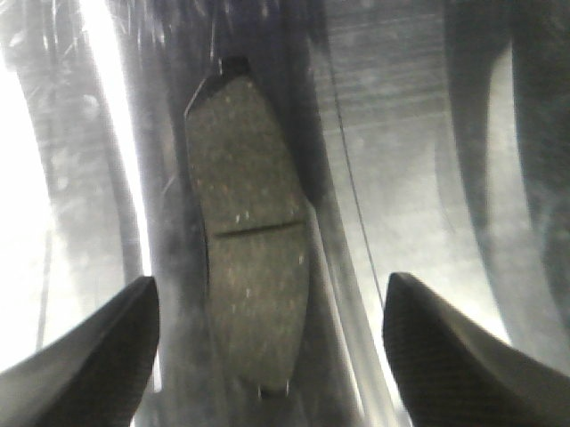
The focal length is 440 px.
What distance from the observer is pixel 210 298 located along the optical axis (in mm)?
150

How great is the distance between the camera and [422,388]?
0.098 metres

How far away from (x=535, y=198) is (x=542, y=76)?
0.047 metres

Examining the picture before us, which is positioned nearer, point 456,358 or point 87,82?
point 456,358

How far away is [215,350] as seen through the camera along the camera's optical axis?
161 mm

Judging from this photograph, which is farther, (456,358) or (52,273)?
(52,273)

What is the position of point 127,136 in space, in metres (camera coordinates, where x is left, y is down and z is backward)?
(0.052, -0.020, -0.156)

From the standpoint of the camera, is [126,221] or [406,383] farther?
[126,221]

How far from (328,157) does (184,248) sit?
2.49 inches

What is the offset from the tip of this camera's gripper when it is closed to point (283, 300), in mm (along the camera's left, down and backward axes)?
(-3, 6, -29)

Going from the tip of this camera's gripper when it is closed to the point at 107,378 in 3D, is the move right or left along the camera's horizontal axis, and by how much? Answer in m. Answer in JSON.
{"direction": "left", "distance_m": 0.032}

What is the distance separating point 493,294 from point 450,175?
1.93 inches

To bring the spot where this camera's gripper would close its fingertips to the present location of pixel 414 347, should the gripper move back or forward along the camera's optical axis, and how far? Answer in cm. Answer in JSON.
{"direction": "back", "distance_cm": 1.9}

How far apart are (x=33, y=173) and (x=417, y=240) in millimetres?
139

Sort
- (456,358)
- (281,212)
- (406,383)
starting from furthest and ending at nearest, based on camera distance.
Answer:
(281,212)
(406,383)
(456,358)

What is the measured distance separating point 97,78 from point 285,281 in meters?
0.095

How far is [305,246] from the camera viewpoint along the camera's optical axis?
15.1 centimetres

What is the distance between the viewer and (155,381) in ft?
0.521

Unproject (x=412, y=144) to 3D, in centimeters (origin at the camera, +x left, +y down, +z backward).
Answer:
(-5.2, -1.8, -16.5)

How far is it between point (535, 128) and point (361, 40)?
0.075 metres

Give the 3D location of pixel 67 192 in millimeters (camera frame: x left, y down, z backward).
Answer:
(72, 0, -154)

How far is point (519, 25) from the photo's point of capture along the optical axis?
0.545 ft

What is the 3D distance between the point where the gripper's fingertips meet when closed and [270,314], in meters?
0.031

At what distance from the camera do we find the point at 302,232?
0.151 meters

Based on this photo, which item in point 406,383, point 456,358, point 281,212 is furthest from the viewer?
point 281,212

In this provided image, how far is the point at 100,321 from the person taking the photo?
0.298ft

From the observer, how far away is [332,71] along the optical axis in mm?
166
